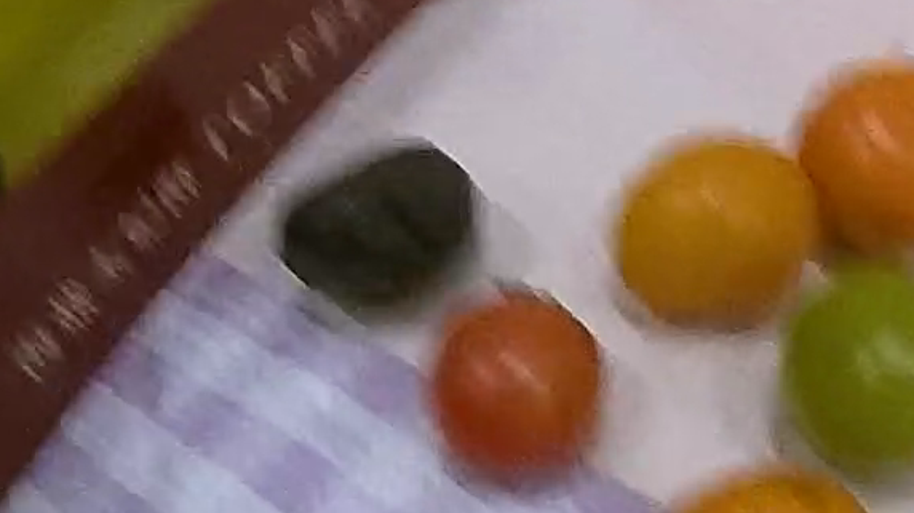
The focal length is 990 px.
| the red tomato seen at (521, 369) width (real) (mm) | 28 |
| the red tomato seen at (521, 369) camera range (mm) | 158 |
| distance from camera to the green fruit seen at (886, 361) (mm) | 150 |
